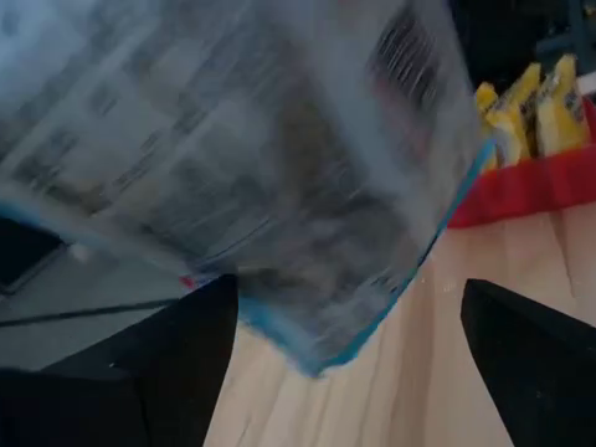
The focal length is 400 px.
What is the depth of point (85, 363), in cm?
6.1
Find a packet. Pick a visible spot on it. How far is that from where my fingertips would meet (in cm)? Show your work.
Where the fingertips would meet: at (358, 297), depth ≈ 11.0 cm
Packet: at (561, 126), depth ≈ 39.9 cm
Ahead = object depth - fingertip depth = 39.9 - 11.0 = 28.9 cm
Right of the fingertips ≈ 23.1 cm
Down from the fingertips ≈ -12.1 cm
Straight-line distance = √(ahead² + right² + down²) = √(28.9² + 23.1² + (-12.1)²) = 38.9 cm
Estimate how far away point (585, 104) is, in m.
0.441
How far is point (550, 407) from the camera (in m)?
0.073
